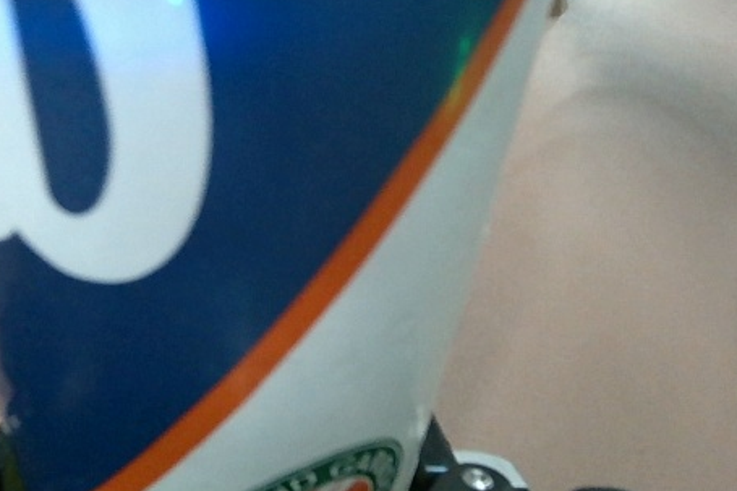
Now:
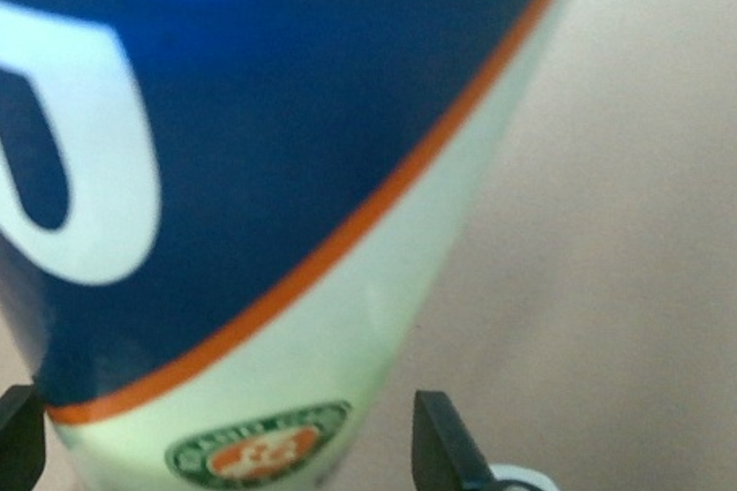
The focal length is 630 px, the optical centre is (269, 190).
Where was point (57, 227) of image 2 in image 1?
moved
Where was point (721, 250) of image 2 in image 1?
[714, 404]
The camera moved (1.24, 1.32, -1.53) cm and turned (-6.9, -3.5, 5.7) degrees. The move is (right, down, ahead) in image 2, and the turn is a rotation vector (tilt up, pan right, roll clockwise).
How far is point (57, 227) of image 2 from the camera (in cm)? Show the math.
In image 1: it moved, so can't triangulate
Depth ≈ 9.4 cm
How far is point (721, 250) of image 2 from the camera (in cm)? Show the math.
In image 1: (714, 404)
Lens distortion: small
Corrected for the turn = (714, 404) rotated by (6.9, 3.5, -5.7) degrees = (776, 283)
Shift in x = 776 - 721 = 55 px
Pixels from centre = 776 - 269 = 507 px
Depth = (focal length * move right - pixels from centre * move ahead) / shift = (630 * 1.24 - 507 * (-1.53)) / 55 = (781.2 - (-775.71)) / 55 = 1556.91 / 55 = 28.3 cm
